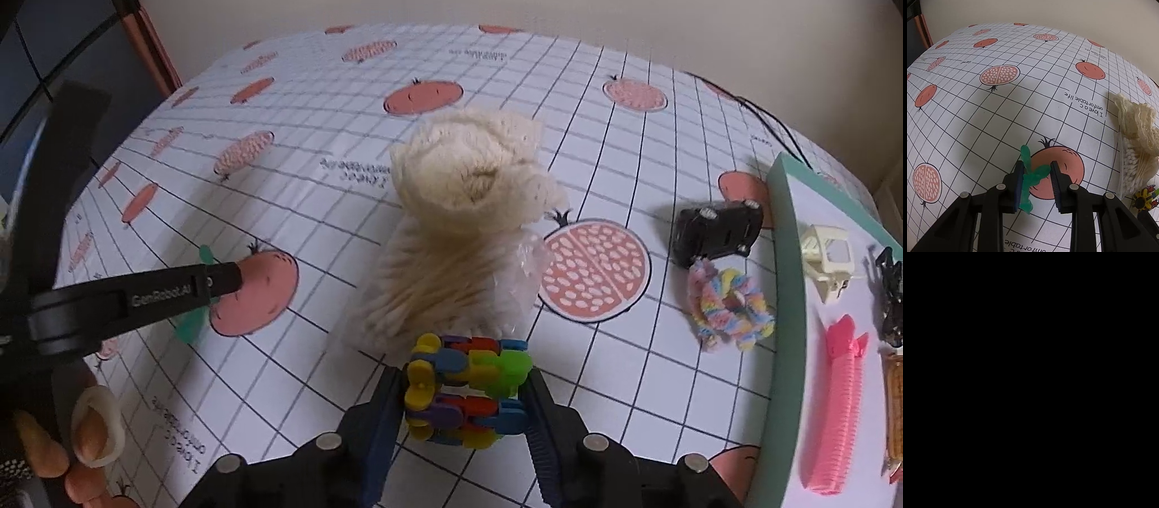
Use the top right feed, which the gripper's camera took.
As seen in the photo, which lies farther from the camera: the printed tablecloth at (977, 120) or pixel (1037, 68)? Pixel (1037, 68) is farther.
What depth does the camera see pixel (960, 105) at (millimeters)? Its depth is about 164mm.
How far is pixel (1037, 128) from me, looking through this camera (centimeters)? Looks like 14.9cm.
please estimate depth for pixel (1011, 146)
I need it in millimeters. The depth is 138mm.
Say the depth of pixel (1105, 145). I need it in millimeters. About 142mm from the camera.
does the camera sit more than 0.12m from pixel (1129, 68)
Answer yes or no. Yes
